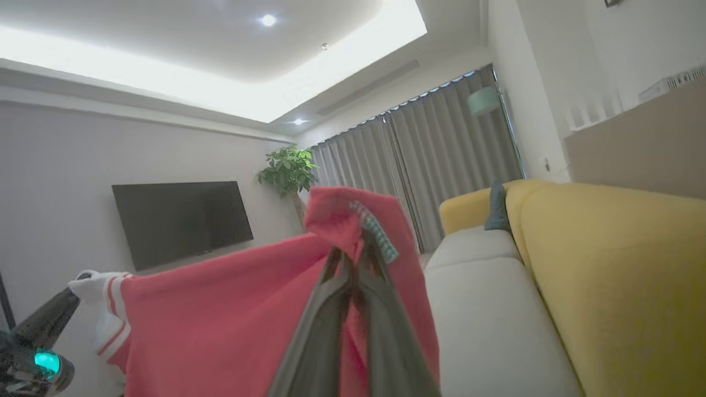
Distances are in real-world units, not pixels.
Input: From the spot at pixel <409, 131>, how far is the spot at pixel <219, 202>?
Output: About 2.59 m.
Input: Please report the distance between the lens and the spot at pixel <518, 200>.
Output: About 1.58 m.
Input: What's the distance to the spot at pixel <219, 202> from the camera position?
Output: About 2.91 m.
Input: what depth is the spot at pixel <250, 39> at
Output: About 2.39 m.
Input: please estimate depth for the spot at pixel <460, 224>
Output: About 2.77 m.
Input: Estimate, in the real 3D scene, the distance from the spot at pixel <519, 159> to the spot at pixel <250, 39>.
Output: About 3.15 m.
